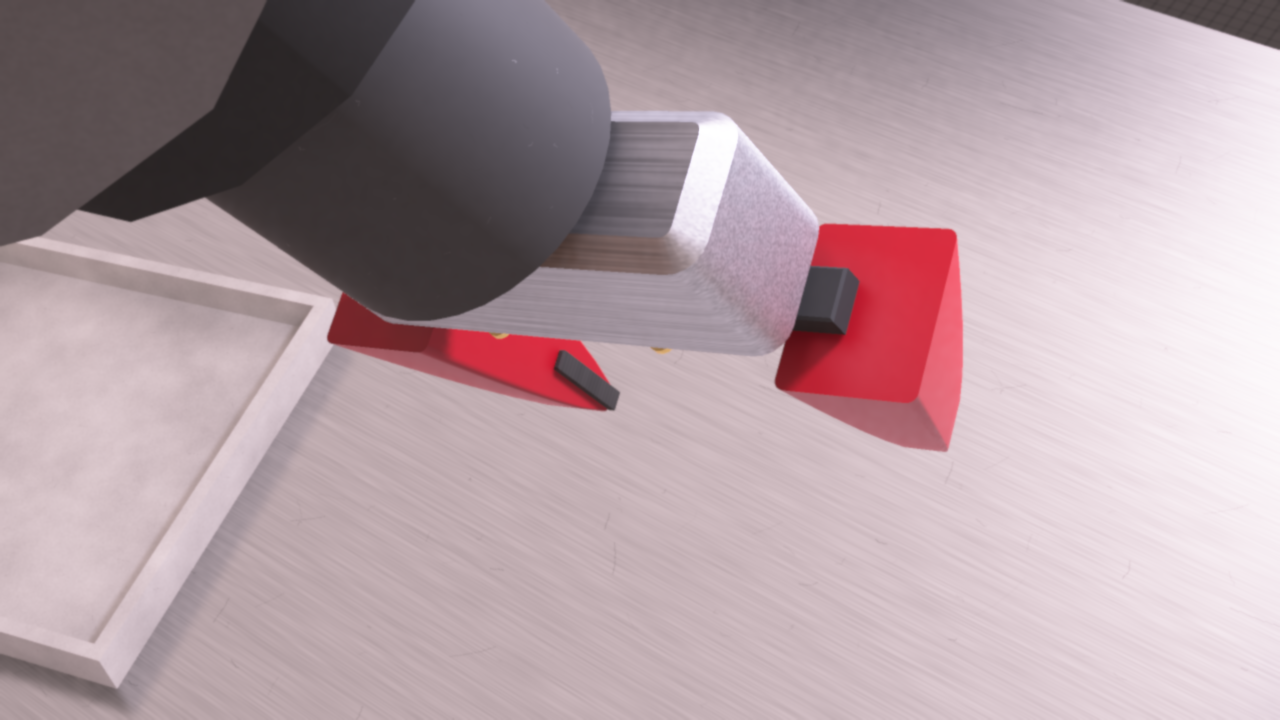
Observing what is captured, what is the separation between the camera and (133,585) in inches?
27.14

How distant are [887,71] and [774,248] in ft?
2.09

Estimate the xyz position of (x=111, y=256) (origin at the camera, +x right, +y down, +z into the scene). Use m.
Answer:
(-0.250, -0.049, 0.819)

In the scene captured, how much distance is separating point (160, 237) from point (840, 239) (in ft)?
2.08

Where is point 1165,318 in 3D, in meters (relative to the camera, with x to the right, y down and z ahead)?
(0.228, -0.018, 0.749)

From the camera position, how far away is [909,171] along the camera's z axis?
828 mm

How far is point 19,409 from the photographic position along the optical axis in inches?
30.88

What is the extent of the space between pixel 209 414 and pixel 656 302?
21.50 inches

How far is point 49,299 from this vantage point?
0.83 metres

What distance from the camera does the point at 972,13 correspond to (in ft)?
2.96

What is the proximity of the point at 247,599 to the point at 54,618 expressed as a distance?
79mm

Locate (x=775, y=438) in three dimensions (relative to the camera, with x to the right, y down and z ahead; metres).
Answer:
(0.057, 0.033, 0.729)

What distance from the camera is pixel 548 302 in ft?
0.90

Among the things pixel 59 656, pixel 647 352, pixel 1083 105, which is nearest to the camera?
pixel 59 656

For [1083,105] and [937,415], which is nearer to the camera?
[937,415]

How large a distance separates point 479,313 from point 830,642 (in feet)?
1.31

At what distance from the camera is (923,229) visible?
0.28m

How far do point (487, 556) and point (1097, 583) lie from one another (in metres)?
0.24

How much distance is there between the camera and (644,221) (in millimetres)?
248

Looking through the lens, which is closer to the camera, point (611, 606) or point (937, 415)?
point (937, 415)

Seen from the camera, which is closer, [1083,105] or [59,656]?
[59,656]

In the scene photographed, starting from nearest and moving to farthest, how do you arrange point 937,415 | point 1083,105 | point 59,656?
point 937,415
point 59,656
point 1083,105

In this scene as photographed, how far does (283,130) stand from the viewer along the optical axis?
7.80 inches
